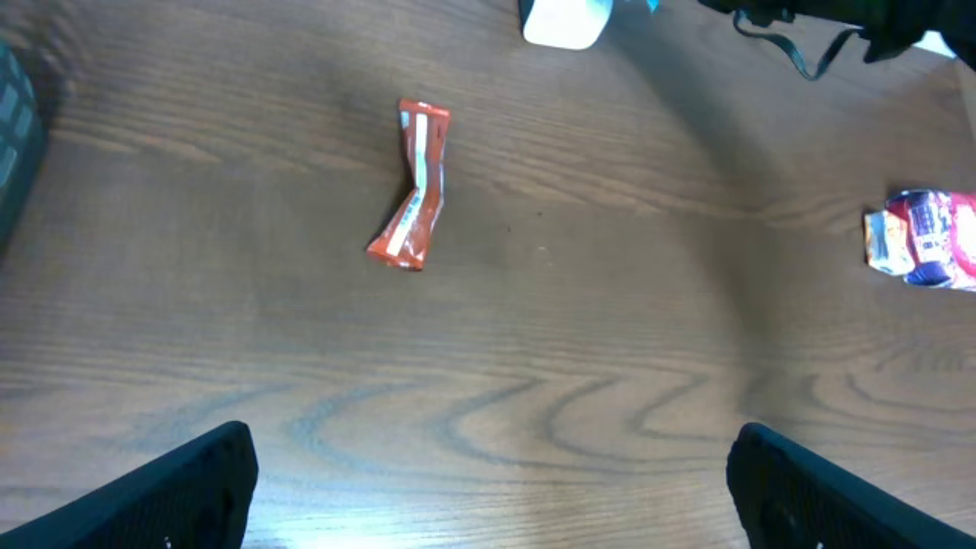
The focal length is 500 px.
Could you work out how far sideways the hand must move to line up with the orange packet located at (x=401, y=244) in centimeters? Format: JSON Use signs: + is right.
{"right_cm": -7.9}

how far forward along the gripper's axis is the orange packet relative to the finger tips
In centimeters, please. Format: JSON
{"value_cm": 32.8}

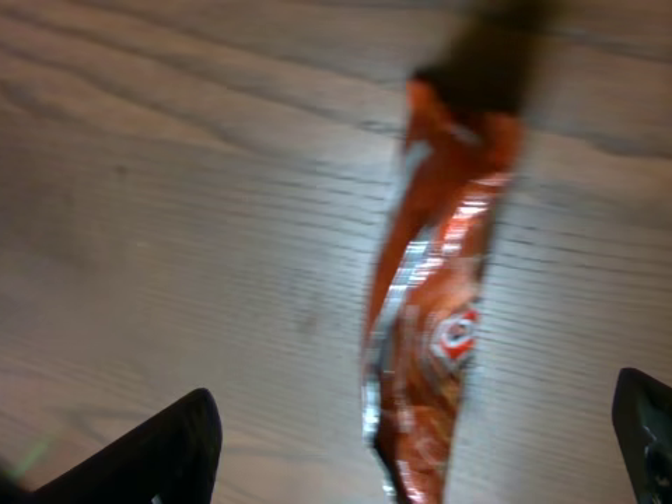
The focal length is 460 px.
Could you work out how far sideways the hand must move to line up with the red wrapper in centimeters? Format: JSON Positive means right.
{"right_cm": 0.5}

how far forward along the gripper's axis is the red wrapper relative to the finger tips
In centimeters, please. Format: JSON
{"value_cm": 3.9}

